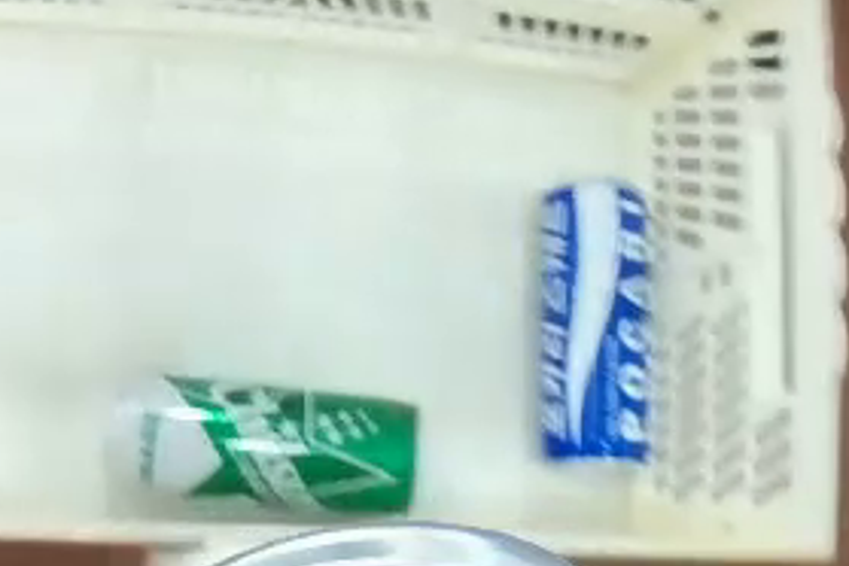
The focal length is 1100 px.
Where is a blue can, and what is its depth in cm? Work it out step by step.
Position in the image: (597, 217)
Edges: (594, 181), (594, 457)
Size in the image = 457 - 181 = 276 px
Actual size ~ 12.9 cm
Distance = focal length * actual size / size in the image = 1100 * 12.9 / 276 = 51.4 cm
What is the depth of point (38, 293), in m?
0.49
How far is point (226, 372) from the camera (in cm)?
50.7
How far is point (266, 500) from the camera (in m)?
0.47
